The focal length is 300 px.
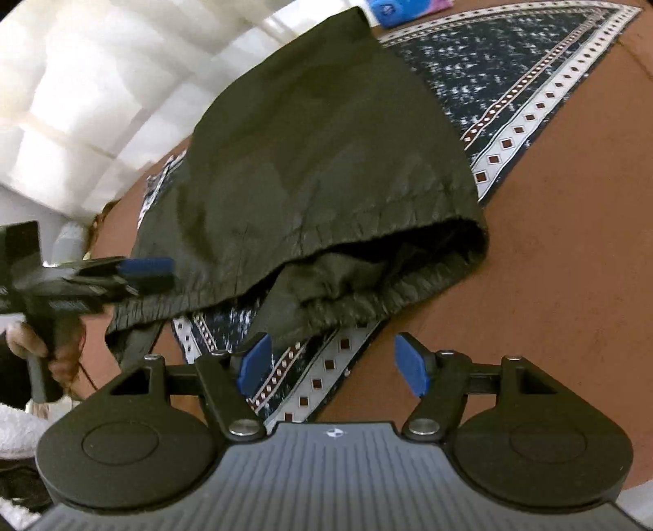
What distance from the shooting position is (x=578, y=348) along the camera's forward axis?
0.458 ft

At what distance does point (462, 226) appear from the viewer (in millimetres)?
196

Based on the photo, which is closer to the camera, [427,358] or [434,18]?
[427,358]

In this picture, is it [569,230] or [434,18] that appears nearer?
[569,230]

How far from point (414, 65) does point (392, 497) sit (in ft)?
1.28

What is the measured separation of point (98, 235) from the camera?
0.85 metres

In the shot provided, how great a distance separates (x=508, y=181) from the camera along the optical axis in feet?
0.65

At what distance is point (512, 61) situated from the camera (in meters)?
0.23

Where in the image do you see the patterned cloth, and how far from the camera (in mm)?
(509, 82), 220 mm

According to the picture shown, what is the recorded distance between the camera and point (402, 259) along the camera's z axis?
0.690 ft

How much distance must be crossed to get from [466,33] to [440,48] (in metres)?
0.05

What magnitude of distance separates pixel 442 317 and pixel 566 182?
0.466 feet

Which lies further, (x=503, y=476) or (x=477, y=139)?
(x=477, y=139)

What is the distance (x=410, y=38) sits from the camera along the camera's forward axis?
322 mm

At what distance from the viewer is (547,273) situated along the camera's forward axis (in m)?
0.17

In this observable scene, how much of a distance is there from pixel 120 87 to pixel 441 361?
78.6 centimetres

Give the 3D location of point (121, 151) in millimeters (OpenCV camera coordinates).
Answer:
(-594, -343, 670)

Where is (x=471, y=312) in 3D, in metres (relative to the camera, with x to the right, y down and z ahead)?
(0.093, 0.026, 0.188)
